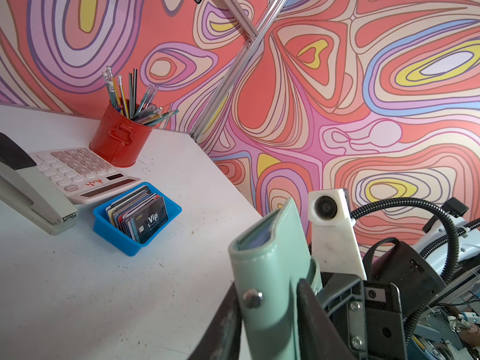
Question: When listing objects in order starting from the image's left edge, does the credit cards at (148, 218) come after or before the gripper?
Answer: Before

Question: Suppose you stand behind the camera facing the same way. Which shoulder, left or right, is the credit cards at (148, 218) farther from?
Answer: Right

